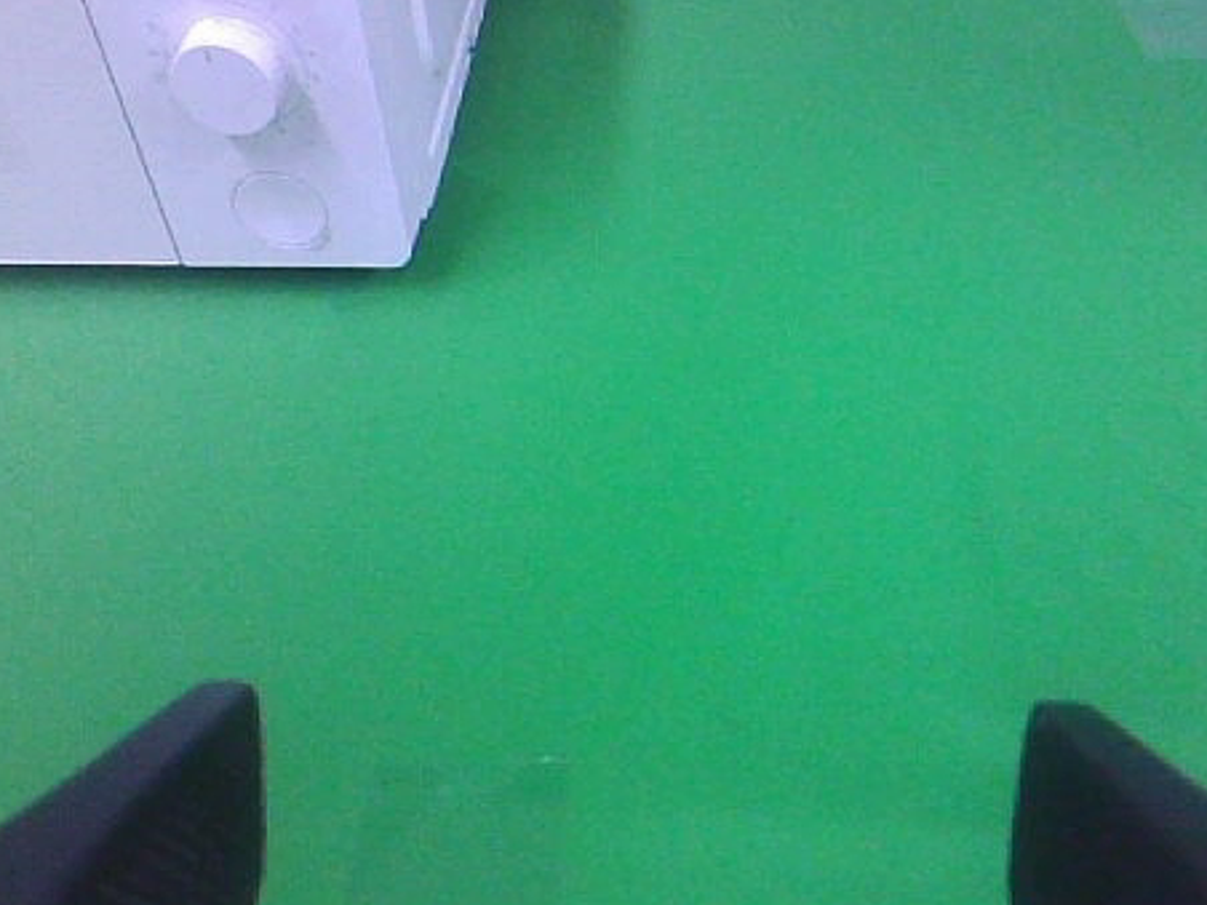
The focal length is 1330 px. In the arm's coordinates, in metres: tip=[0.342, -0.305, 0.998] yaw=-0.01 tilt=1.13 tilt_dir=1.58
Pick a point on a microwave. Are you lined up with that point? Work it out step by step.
Microwave: at (148, 46)
Where the gripper would land if lowered vertically: below the picture
Gap right in the picture ≈ -0.166 m
Gap up in the picture ≈ 0.347 m
Picture right, in the arm's axes = (cos(yaw), sin(yaw)) = (cos(-0.01), sin(-0.01)) = (1.000, -0.010)
Picture up, in the arm's axes = (-sin(yaw), cos(yaw)) = (0.010, 1.000)
Move = gap right * picture right + gap up * picture up = -0.166 * (1.000, -0.010) + 0.347 * (0.010, 1.000) = (-0.163, 0.349) m
Goal = tip + move = (0.342, -0.305) + (-0.163, 0.349) = (0.179, 0.044) m
Distance to move = sqrt((-0.163)^2 + 0.349^2) = 0.385 m
Lined up (within 0.02 m)? 0.385 >= 0.02, so no
